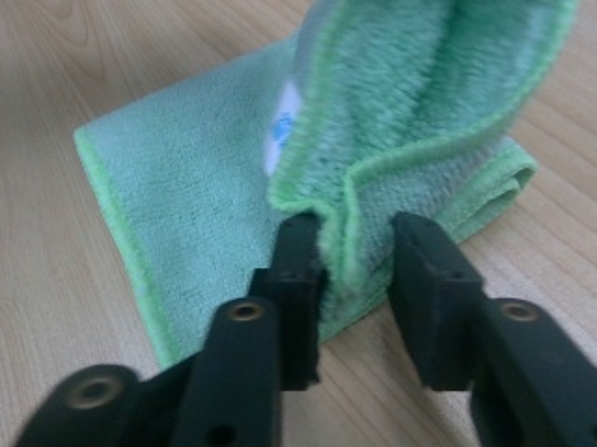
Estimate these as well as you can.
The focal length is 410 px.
**i need the depth for the cloth seen at (196,159)
Tell me briefly.**
The camera sees the cloth seen at (196,159) at a depth of 153mm.

**Going by depth from the camera, is the spot at pixel (174,222) the nearer one relative to the spot at pixel (360,233)?**
no

**What's the range from the camera to the spot at pixel (4,121)? Tell me briefly.**
Measured from the camera, the spot at pixel (4,121) is 218mm away.

**From the camera, how far is the spot at pixel (241,125)? Tell me briefly.**
The distance between the lens and the spot at pixel (241,125) is 158mm.

**Depth of the spot at pixel (388,427) from the viewer? Tell me briefly.**
The camera sees the spot at pixel (388,427) at a depth of 106mm.

